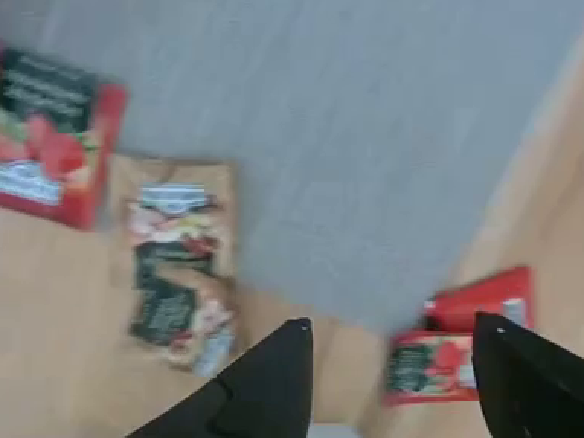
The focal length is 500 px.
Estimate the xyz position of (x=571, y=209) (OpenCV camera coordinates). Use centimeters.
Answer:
(18.2, -0.6, 30.5)

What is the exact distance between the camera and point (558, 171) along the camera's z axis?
295mm

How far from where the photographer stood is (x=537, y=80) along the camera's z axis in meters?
0.28

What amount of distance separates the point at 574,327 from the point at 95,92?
1.119 feet

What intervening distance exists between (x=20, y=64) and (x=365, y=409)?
285 millimetres

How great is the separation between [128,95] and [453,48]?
0.17 meters

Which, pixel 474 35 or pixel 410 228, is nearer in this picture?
pixel 474 35

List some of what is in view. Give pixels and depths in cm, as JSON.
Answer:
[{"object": "red tea packet", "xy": [32, 130], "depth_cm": 25.0}]

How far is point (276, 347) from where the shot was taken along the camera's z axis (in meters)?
0.09

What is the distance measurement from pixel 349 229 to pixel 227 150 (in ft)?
0.27

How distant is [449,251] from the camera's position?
0.997 feet

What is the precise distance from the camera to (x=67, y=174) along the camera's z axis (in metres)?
0.26

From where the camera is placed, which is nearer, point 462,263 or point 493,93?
point 493,93

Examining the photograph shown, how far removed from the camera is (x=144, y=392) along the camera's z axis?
1.013 feet

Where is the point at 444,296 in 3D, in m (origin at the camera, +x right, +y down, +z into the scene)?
(0.100, 0.051, 0.312)

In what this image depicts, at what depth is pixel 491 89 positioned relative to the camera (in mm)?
273

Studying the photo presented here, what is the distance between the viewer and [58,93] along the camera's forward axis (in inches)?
9.74
